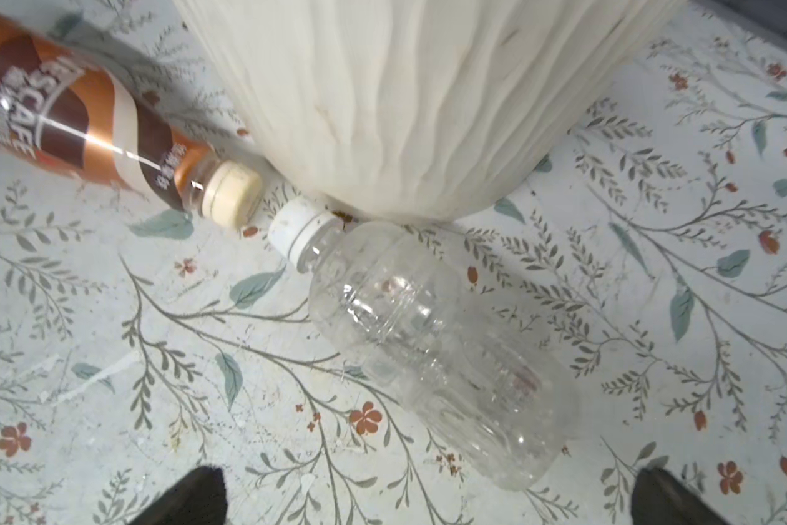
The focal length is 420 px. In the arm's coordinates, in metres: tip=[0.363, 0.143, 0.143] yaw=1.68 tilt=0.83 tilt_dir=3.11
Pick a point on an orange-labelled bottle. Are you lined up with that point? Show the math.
Orange-labelled bottle: at (5, 83)
Spot straight below the gripper: (387, 446)
Offset right in the image: about -0.179 m
Offset up in the image: about 0.146 m
Image right, in the arm's axes = (cos(yaw), sin(yaw)) = (cos(1.68), sin(1.68)) = (-0.109, 0.994)
Image up, in the arm's axes = (-sin(yaw), cos(yaw)) = (-0.994, -0.109)
Move = offset right * image right + offset up * image up = -0.179 * (-0.109, 0.994) + 0.146 * (-0.994, -0.109) = (-0.126, -0.194) m
Goal = tip + move = (0.363, 0.143) + (-0.126, -0.194) = (0.237, -0.051) m
Distance to move = sqrt((-0.126)^2 + (-0.194)^2) = 0.231 m
Lined up (within 0.02 m)? 0.231 >= 0.02, so no
